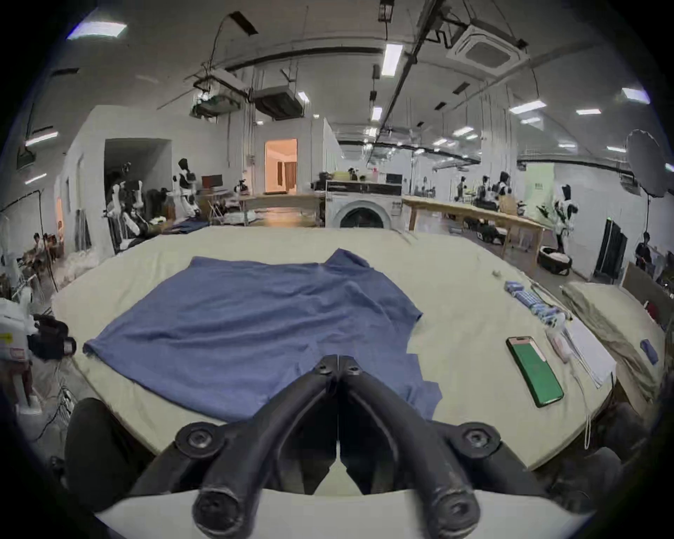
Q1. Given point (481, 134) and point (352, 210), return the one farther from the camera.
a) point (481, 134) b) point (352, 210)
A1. a

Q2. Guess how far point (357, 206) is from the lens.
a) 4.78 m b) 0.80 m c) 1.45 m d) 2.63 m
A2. c

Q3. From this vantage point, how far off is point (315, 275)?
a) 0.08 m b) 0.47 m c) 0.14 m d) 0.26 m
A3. b

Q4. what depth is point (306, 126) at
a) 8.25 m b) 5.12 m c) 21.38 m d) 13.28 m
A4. b

